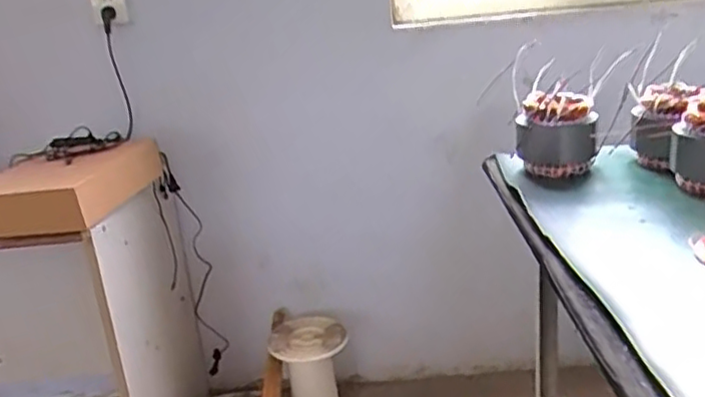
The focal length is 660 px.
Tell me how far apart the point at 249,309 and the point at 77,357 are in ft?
1.803

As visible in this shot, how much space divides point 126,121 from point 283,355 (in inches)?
27.44

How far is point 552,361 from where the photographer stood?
5.207 ft

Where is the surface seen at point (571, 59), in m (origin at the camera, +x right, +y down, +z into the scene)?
(0.445, -0.282, 1.348)

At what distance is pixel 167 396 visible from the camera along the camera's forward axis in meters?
1.611

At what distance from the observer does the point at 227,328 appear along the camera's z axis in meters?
1.864

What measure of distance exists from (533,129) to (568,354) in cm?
77.1

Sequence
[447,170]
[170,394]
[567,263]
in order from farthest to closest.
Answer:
[447,170]
[170,394]
[567,263]

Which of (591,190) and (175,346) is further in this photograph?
(175,346)

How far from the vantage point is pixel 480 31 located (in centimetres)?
176.0

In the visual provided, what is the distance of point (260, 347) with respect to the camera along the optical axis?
1.927 meters

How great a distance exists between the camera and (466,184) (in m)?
2.012

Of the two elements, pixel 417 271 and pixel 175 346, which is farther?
pixel 417 271

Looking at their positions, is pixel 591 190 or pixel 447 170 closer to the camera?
pixel 591 190

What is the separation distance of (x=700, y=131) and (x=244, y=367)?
1.343m

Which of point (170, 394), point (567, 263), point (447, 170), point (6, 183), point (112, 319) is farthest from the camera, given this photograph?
point (447, 170)

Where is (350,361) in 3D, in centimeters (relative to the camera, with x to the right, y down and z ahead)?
(-0.5, 51.3, 208.8)

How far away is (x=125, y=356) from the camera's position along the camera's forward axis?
144.6 cm

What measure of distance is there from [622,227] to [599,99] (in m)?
0.342

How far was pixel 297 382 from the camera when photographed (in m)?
1.705

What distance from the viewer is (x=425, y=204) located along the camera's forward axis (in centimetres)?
205.8

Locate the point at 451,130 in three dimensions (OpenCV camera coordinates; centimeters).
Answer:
(29.0, -19.9, 194.6)

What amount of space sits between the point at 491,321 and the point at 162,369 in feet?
3.363
